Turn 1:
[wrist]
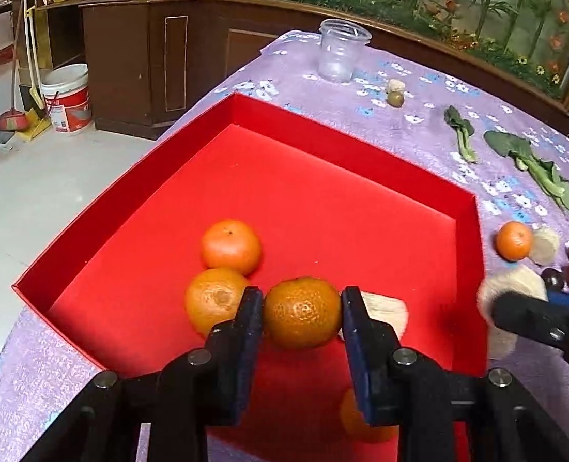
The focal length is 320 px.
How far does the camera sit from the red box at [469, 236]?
0.220 m.
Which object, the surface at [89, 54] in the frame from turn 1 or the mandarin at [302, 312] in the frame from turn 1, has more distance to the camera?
The surface at [89, 54] in the frame from turn 1.
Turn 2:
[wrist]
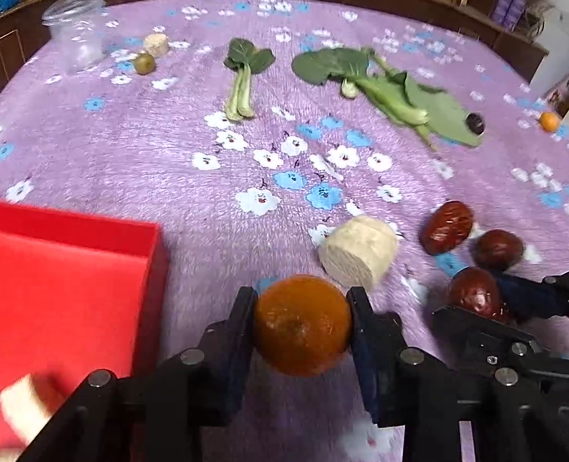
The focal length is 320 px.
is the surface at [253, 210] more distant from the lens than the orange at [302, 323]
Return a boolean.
True
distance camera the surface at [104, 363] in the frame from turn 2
0.128 m.
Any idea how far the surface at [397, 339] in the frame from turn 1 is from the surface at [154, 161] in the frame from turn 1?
0.178 m.
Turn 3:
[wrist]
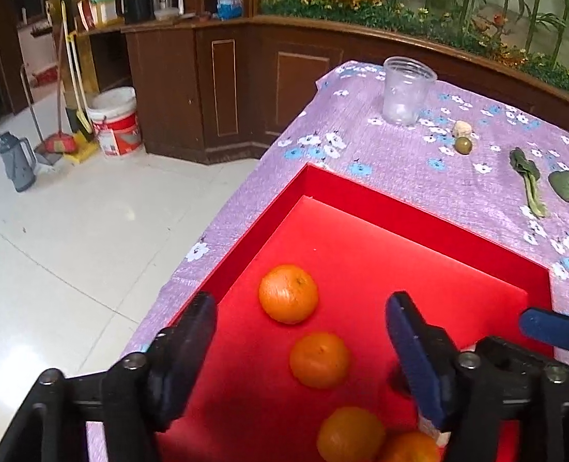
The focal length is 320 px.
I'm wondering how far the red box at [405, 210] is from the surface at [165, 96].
1.450 m.
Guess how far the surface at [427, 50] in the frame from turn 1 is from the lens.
1.050 m.
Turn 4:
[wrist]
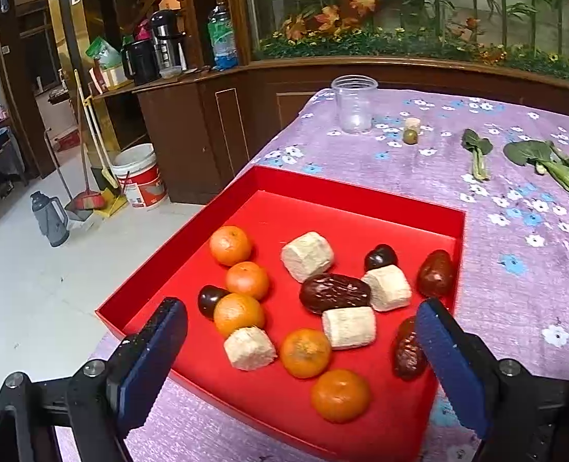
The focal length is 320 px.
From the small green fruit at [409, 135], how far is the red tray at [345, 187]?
0.209 m.
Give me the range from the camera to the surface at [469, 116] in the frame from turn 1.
0.452 m.
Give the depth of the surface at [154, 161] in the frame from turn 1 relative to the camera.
0.194 m.
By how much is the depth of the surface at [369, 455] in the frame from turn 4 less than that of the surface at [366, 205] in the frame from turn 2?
0.059 m.
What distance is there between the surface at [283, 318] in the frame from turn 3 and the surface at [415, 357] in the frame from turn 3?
0.107 m.
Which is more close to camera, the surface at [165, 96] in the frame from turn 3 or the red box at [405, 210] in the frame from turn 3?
The red box at [405, 210] in the frame from turn 3.
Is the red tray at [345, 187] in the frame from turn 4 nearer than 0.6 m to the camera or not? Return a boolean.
True
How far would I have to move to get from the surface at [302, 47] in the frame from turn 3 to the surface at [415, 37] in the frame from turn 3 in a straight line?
0.475 m.
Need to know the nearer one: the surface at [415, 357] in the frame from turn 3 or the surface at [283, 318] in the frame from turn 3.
The surface at [415, 357] in the frame from turn 3.
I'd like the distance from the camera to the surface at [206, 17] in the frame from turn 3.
1.133 m.
